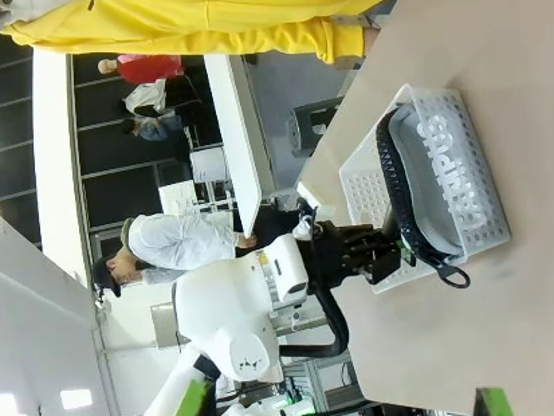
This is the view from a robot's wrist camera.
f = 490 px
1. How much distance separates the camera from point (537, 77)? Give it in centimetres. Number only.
42.0
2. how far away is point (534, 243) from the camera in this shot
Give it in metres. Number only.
0.466
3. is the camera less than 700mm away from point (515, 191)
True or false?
True
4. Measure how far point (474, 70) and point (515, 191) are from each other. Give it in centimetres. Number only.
14.5
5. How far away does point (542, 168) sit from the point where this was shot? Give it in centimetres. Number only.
43.8
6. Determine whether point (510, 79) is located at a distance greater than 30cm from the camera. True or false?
True
